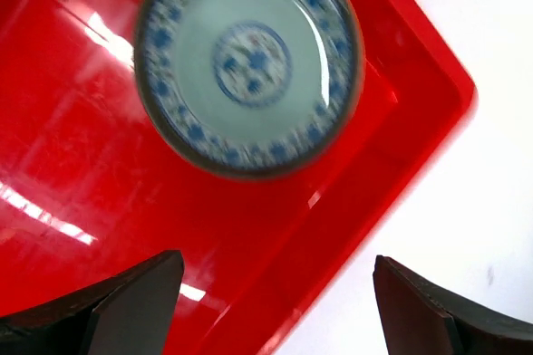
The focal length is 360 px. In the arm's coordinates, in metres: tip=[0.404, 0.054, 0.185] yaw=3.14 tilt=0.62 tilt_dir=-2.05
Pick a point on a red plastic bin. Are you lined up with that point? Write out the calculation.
Red plastic bin: pixel (97, 196)
Where the gripper would land, going straight down: (222, 177)
Error right in the picture: about -0.097 m
Error up in the picture: about -0.010 m
Picture right, in the arm's axes = (cos(yaw), sin(yaw)) = (cos(3.14), sin(3.14)) = (-1.000, 0.002)
Picture up, in the arm's axes = (-sin(yaw), cos(yaw)) = (-0.002, -1.000)
Move = error right * picture right + error up * picture up = -0.097 * (-1.000, 0.002) + (-0.010) * (-0.002, -1.000) = (0.097, 0.010) m
Target = tip + move = (0.404, 0.054) + (0.097, 0.010) = (0.501, 0.064) m
Length of the move = sqrt(0.097^2 + 0.010^2) = 0.098 m
Lined up (within 0.02 m)? 0.098 >= 0.02, so no
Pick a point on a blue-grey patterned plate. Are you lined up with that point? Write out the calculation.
Blue-grey patterned plate: pixel (247, 81)
Where the gripper would land, going straight down: (222, 177)
Error right in the picture: about 0.016 m
Error up in the picture: about 0.074 m
Picture right, in the arm's axes = (cos(yaw), sin(yaw)) = (cos(3.14), sin(3.14)) = (-1.000, 0.002)
Picture up, in the arm's axes = (-sin(yaw), cos(yaw)) = (-0.002, -1.000)
Move = error right * picture right + error up * picture up = 0.016 * (-1.000, 0.002) + 0.074 * (-0.002, -1.000) = (-0.016, -0.074) m
Target = tip + move = (0.404, 0.054) + (-0.016, -0.074) = (0.388, -0.020) m
Length of the move = sqrt((-0.016)^2 + (-0.074)^2) = 0.076 m
Lined up (within 0.02 m)? 0.076 >= 0.02, so no
